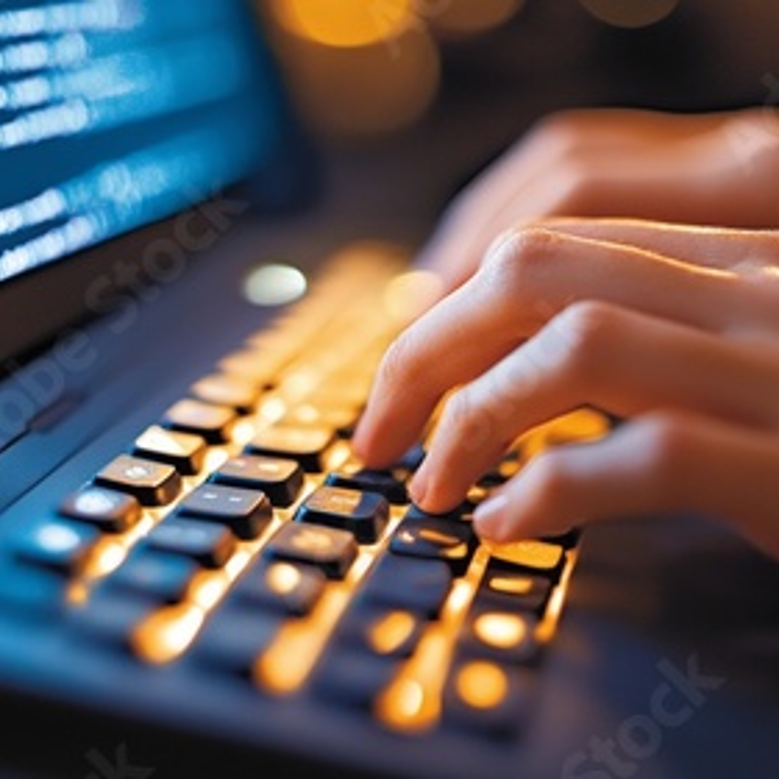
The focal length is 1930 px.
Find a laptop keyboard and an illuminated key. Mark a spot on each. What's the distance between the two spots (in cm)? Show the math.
Laptop keyboard: pixel (307, 538), depth ≈ 40.6 cm
Illuminated key: pixel (262, 477), depth ≈ 42.8 cm
Difference across the image ≈ 1.7 cm
Depth difference = 42.8 − 40.6 = 2.2 cm
Total distance = √(difference across the image² + depth difference²) = √(1.7² + 2.2²) = 2.8 cm
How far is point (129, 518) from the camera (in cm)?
40.7
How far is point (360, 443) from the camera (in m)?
0.455
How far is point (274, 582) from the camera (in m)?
0.390
